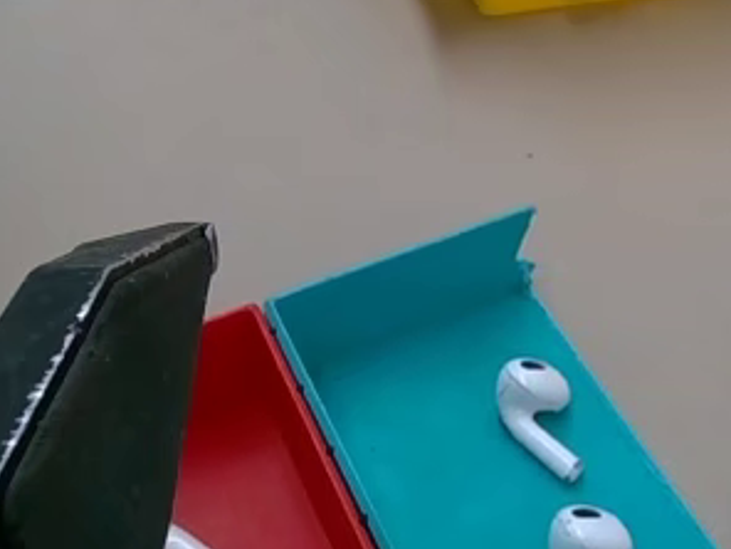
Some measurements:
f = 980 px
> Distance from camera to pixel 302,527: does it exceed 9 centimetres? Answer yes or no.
Yes.
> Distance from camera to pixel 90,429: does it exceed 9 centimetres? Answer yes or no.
No.
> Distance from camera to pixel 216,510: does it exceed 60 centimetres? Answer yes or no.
No.
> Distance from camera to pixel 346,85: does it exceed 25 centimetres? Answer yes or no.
Yes.
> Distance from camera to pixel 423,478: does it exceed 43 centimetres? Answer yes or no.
No.
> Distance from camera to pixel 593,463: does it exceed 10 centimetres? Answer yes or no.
Yes.
